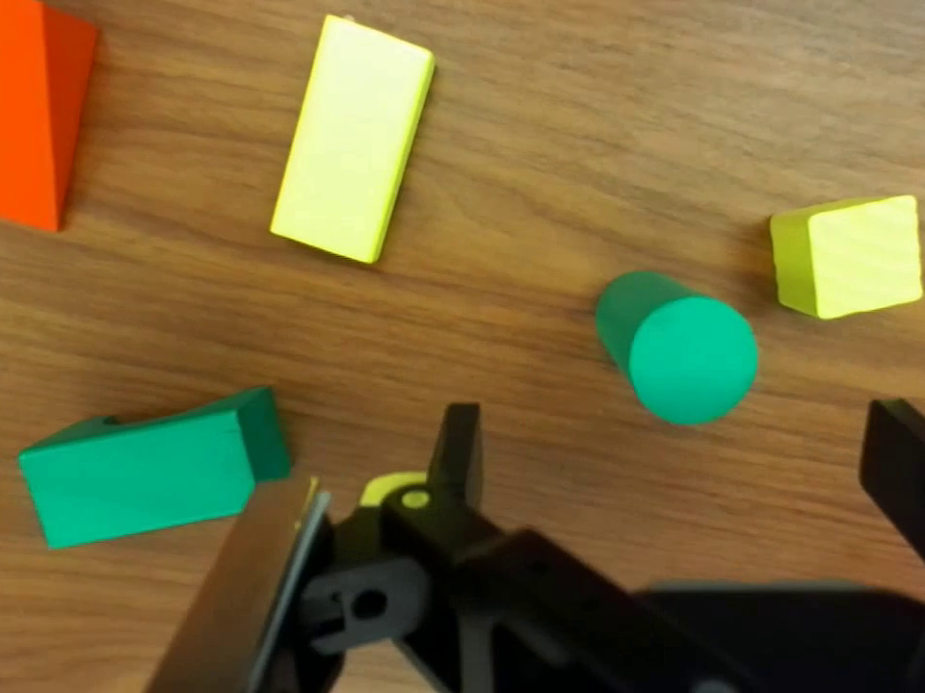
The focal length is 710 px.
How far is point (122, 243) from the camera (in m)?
0.21
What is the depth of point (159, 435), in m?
0.20
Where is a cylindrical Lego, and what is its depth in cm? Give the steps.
Location: (674, 333)
Edges: (645, 406), (697, 294)
Span in the image = √((697 − 645)² + (406 − 294)²) = 123 px
True span ≈ 2.9 cm
Distance = focal length × true span ÷ span in the image = 710 × 2.9 ÷ 123 = 16.7 cm
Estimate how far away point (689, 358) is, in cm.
16.1
